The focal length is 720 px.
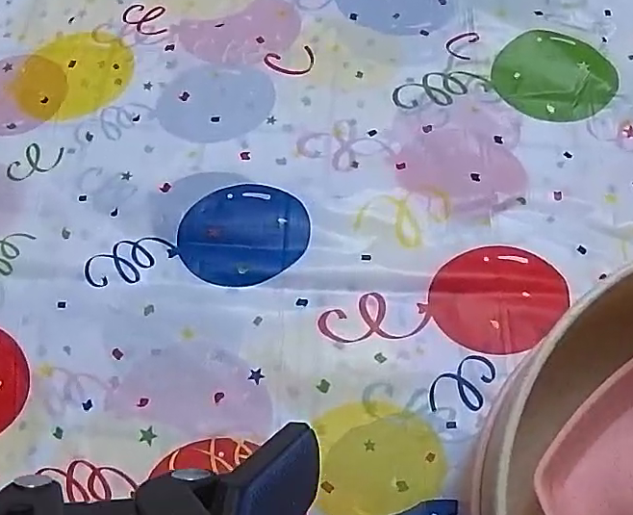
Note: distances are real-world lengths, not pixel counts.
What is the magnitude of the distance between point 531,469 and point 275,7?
218 mm

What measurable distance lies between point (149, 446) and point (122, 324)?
0.134ft

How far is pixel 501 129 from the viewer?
263 millimetres

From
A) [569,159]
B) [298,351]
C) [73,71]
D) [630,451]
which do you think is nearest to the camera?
[630,451]

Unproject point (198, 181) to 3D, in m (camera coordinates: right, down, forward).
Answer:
(-0.043, -0.027, 0.256)

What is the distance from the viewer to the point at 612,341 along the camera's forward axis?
0.150 meters

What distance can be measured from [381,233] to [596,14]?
14.7cm

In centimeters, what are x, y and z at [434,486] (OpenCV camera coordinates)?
(3.4, 7.0, 21.0)

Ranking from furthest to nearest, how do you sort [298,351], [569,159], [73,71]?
1. [73,71]
2. [569,159]
3. [298,351]

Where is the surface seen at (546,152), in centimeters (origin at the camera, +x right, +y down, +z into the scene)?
(8.5, -4.0, 25.8)

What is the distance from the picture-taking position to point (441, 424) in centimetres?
21.8

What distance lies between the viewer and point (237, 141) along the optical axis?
0.263 meters

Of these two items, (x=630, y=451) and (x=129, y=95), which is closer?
(x=630, y=451)

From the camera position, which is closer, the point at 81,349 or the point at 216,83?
the point at 81,349

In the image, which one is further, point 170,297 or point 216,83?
point 216,83

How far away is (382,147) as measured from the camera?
0.858 feet

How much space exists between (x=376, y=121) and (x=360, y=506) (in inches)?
5.44

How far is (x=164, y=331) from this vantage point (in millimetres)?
232

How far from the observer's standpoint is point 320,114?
0.268 m

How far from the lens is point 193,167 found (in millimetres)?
259

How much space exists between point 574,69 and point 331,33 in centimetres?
10.1

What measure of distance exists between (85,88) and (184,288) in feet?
0.327

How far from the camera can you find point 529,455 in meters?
0.149
